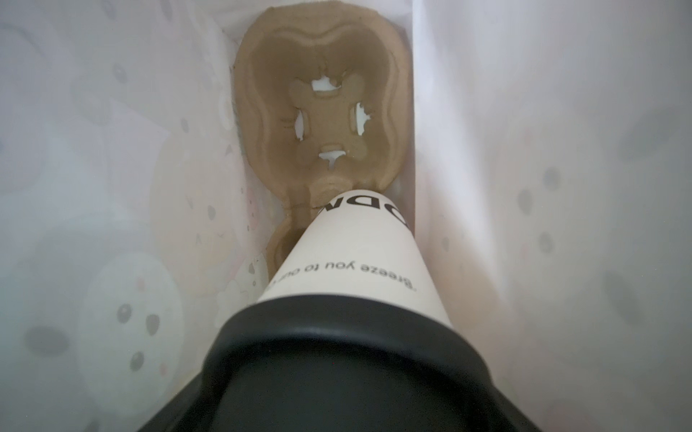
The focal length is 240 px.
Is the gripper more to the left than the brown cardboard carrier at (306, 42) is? No
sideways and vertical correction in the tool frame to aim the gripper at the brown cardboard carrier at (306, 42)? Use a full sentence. Aligning the claw with the brown cardboard carrier at (306, 42) in the tool frame takes 2.3 centimeters left and 11.7 centimeters up.
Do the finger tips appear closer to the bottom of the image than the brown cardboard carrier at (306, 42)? Yes.
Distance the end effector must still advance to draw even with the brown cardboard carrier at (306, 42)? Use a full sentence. In the gripper's forward direction, the gap from the tips to the brown cardboard carrier at (306, 42) measures 12.3 centimeters.
